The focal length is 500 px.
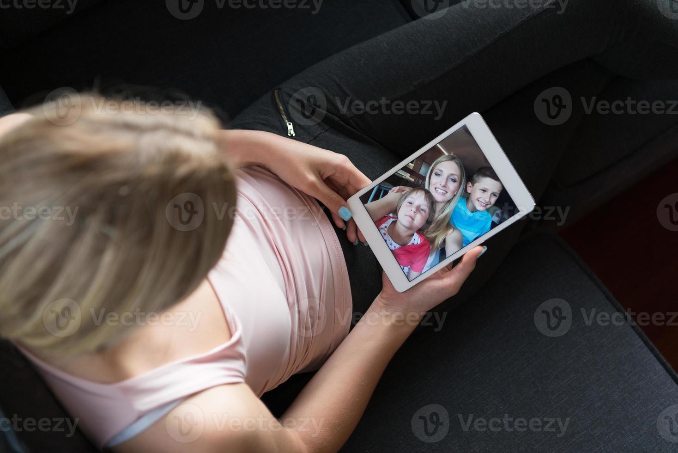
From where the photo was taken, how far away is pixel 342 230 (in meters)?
0.93

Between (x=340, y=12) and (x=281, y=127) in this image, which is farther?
(x=340, y=12)

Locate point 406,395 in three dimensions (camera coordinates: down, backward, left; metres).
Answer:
(0.33, -0.96, -0.13)

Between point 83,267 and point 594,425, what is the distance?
917mm

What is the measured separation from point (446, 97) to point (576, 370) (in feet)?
1.94

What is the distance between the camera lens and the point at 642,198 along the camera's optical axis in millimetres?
1484

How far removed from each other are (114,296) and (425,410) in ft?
2.17

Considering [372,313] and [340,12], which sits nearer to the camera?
[372,313]

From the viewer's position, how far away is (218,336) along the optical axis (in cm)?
65

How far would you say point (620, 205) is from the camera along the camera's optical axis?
1487 millimetres

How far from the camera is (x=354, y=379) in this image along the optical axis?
2.73 feet

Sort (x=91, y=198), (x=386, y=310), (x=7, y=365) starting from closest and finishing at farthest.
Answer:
(x=91, y=198) < (x=7, y=365) < (x=386, y=310)

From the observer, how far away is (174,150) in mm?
494

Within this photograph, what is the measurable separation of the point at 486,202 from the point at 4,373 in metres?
0.71

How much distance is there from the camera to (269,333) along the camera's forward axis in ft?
2.41

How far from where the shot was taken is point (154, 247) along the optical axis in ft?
1.62

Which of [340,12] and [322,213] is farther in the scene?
[340,12]

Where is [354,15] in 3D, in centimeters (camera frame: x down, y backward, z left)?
(-52, -123, -4)

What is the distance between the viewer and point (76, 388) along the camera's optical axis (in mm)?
591

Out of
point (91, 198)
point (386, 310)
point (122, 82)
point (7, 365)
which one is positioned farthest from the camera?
point (122, 82)

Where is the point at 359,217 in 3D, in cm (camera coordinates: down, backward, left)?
(-2, -91, -4)

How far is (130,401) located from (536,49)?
0.91 m

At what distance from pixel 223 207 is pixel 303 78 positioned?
1.70 ft
